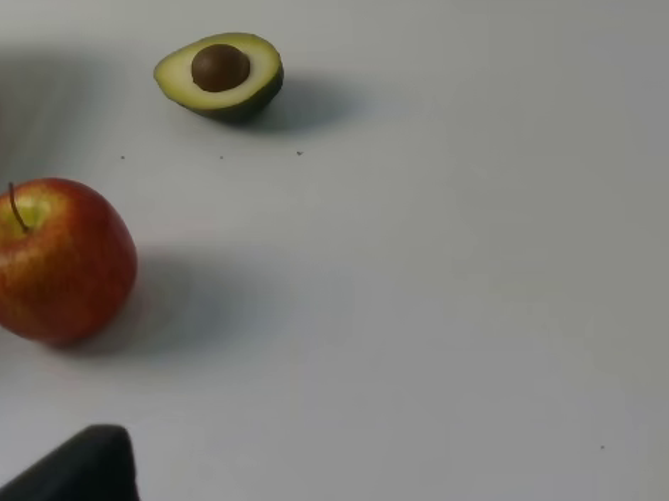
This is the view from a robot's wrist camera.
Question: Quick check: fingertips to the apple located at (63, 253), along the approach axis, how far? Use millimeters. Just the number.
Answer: 286

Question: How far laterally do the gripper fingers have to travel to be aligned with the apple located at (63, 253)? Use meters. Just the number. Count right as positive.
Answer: -0.177

